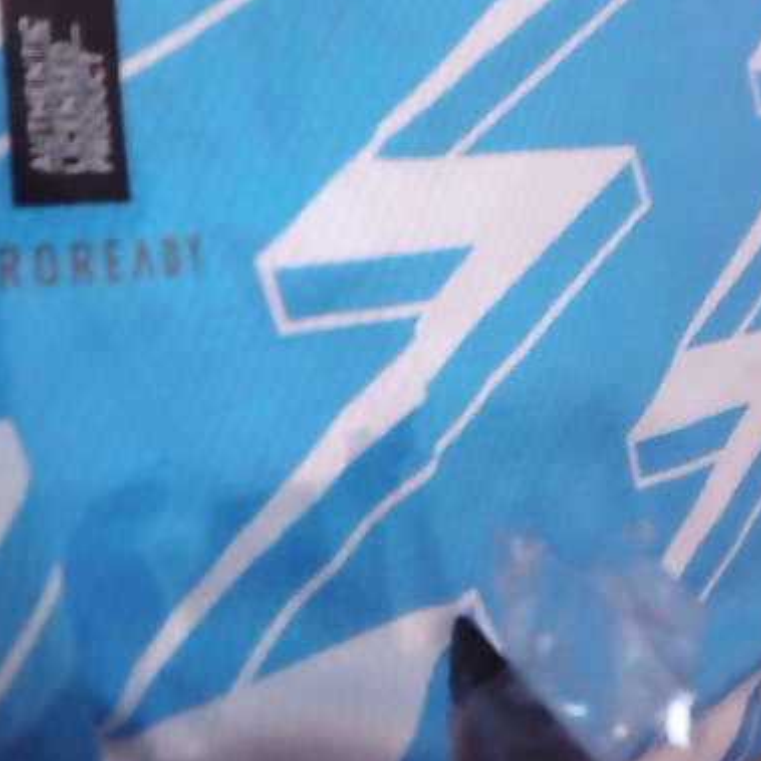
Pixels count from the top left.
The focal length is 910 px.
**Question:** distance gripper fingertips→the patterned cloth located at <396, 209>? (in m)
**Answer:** 0.078 m.

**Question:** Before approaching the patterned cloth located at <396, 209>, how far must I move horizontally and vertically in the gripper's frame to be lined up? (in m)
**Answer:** 0.031 m to the right, 0.020 m up.

